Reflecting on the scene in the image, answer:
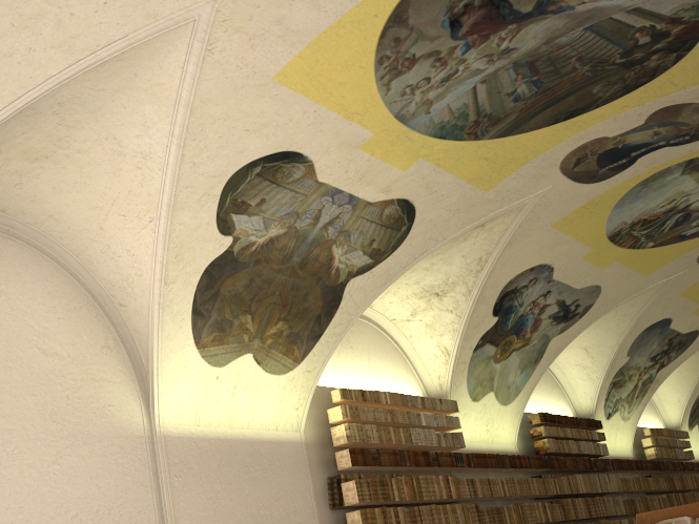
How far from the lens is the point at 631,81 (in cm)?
1287

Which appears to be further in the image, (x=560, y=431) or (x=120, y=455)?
(x=560, y=431)

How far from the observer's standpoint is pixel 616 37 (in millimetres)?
11672

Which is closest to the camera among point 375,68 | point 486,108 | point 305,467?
point 375,68

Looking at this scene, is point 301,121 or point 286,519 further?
point 286,519

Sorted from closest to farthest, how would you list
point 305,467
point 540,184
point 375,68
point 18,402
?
point 18,402 → point 375,68 → point 305,467 → point 540,184

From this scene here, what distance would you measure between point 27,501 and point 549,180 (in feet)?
30.8

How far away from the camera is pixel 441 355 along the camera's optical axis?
1801 cm

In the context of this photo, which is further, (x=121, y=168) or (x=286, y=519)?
(x=286, y=519)

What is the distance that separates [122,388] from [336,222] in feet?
12.5

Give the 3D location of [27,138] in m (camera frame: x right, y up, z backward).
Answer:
(-3.40, 1.31, -9.77)

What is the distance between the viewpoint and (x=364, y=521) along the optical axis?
14.0m

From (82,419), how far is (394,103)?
5454 mm

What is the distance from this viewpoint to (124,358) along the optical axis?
39.1 ft

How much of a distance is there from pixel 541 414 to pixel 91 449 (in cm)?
1259

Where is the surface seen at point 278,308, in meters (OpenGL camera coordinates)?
(-1.03, -0.67, -13.40)

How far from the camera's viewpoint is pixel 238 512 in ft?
41.1

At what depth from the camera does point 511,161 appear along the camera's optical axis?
46.6ft

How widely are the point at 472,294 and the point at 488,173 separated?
352 centimetres

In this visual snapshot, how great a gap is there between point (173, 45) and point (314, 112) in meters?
2.28

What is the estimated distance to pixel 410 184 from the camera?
13522mm

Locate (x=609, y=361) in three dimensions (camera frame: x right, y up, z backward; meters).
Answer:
(6.55, -2.54, -23.91)

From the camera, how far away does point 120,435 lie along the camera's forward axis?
11.4m
